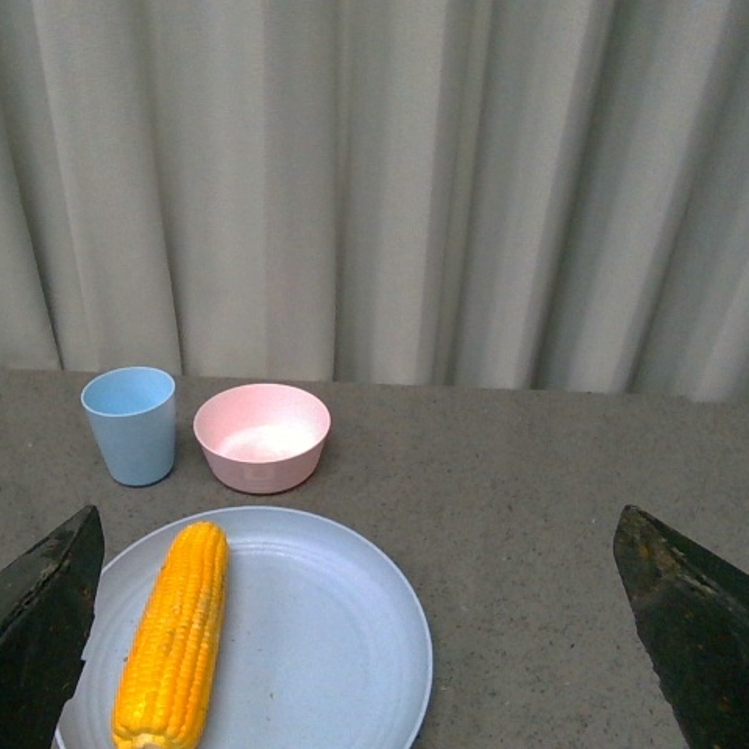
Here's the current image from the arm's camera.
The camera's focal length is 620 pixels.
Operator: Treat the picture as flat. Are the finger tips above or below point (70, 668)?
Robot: The finger tips appear above point (70, 668) in the picture.
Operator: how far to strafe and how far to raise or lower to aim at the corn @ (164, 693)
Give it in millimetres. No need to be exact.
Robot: To point right at the corn, I need to shift 76 millimeters left and 231 millimeters down.
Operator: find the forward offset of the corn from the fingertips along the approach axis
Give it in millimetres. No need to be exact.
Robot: The remaining forward travel before the fingers are even with the corn is 120 millimeters.
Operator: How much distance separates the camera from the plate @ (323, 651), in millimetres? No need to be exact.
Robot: Measured from the camera, the plate is 395 millimeters away.
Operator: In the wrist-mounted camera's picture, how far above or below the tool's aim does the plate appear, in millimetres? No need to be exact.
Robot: In the wrist camera image, the vertical offset of the plate from the gripper's pointing line is 277 millimeters down.
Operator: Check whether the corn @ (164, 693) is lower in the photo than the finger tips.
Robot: Yes.
